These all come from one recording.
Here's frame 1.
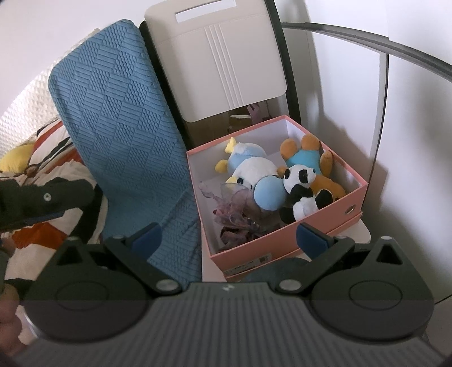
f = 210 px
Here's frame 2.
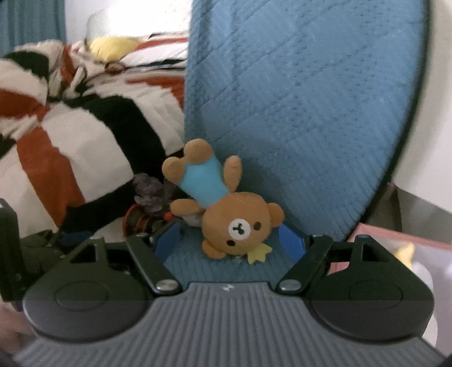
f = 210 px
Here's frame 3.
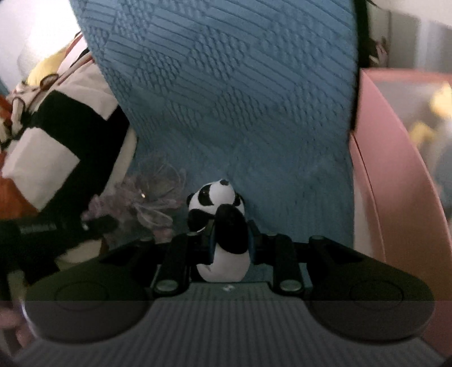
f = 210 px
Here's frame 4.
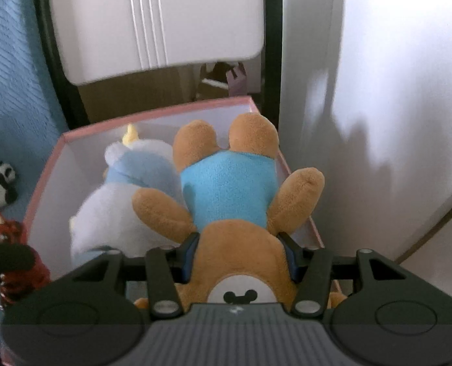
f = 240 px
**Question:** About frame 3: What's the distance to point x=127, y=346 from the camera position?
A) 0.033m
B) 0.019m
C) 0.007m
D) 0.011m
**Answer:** A) 0.033m

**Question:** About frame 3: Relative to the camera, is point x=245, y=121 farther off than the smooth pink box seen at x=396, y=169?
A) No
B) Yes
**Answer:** B) Yes

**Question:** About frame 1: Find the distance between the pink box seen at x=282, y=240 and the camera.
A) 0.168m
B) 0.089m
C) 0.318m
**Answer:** C) 0.318m

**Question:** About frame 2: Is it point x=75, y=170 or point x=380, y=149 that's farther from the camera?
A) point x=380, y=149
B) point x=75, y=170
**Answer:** B) point x=75, y=170

